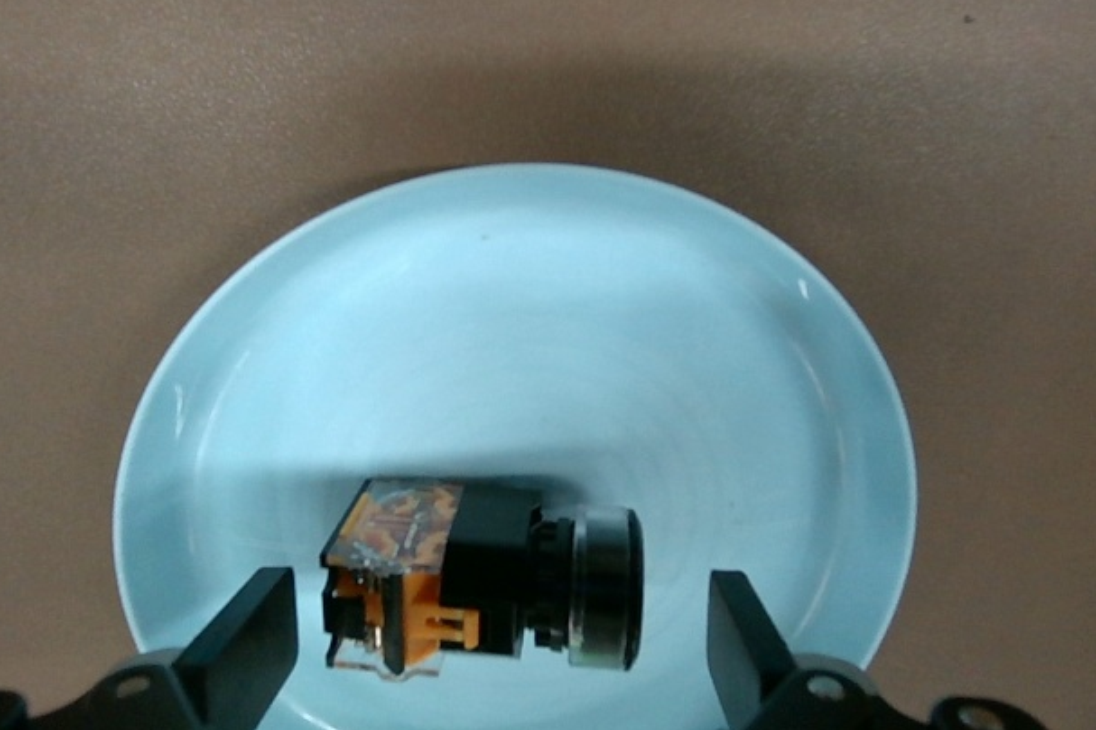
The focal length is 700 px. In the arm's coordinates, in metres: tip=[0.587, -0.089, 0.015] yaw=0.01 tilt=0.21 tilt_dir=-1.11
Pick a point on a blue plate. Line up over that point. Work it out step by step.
Blue plate: pixel (504, 318)
Spot straight below the gripper: (501, 608)
Error right in the image ≈ 0.004 m
Error up in the image ≈ 0.066 m
Image right, in the arm's axes = (cos(yaw), sin(yaw)) = (cos(0.01), sin(0.01)) = (1.000, 0.010)
Image up, in the arm's axes = (-sin(yaw), cos(yaw)) = (-0.010, 1.000)
Move = error right × image right + error up × image up = 0.004 × (1.000, 0.010) + 0.066 × (-0.010, 1.000) = (0.003, 0.066) m
New position = tip + move = (0.587, -0.089) + (0.003, 0.066) = (0.590, -0.023) m
Length of the move = √(0.003² + 0.066²) = 0.066 m
Lined up before the move (within 0.02 m)? 0.066 ≥ 0.02, so no
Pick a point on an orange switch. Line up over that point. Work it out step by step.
Orange switch: pixel (477, 575)
Spot straight below the gripper: (501, 608)
Error right in the image ≈ -0.005 m
Error up in the image ≈ 0.019 m
Image right, in the arm's axes = (cos(yaw), sin(yaw)) = (cos(0.01), sin(0.01)) = (1.000, 0.010)
Image up, in the arm's axes = (-sin(yaw), cos(yaw)) = (-0.010, 1.000)
Move = error right × image right + error up × image up = -0.005 × (1.000, 0.010) + 0.019 × (-0.010, 1.000) = (-0.005, 0.019) m
New position = tip + move = (0.587, -0.089) + (-0.005, 0.019) = (0.582, -0.070) m
Length of the move = √((-0.005)² + 0.019²) = 0.01965 m
Lined up before the move (within 0.02 m)? 0.01965 < 0.02, so yes
